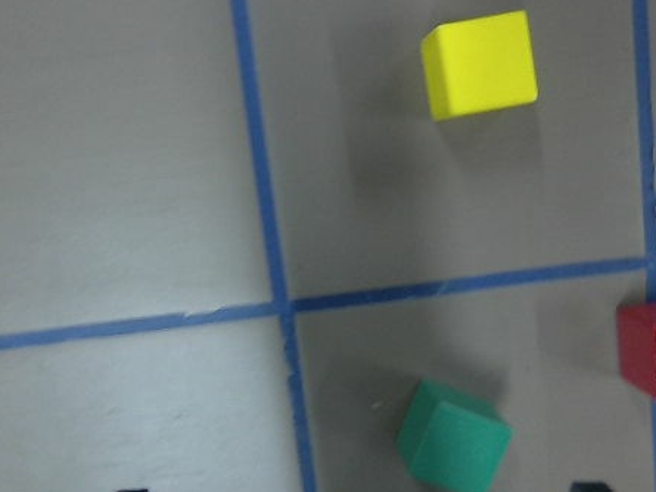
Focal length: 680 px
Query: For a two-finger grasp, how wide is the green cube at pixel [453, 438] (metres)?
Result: roughly 0.065 m
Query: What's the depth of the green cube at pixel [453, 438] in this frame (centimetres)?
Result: roughly 44.1 cm
